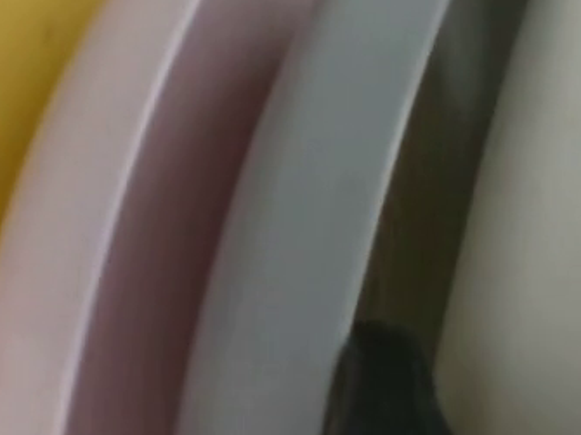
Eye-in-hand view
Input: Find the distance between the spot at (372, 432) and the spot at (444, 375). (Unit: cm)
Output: The distance of the spot at (372, 432) from the spot at (444, 375) is about 3.4 centimeters.
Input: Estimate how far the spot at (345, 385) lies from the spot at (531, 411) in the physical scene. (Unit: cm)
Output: The distance separating the spot at (531, 411) and the spot at (345, 385) is roughly 2.6 centimeters.
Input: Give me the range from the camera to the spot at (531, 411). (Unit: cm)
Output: Measured from the camera, the spot at (531, 411) is 11.4 centimeters away.
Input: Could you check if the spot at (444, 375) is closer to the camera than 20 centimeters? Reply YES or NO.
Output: YES.
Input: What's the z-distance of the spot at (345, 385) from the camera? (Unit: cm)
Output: By my estimate, the spot at (345, 385) is 9.8 centimeters from the camera.
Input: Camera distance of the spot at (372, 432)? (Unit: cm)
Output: The distance from the camera to the spot at (372, 432) comes out to 8.7 centimeters.
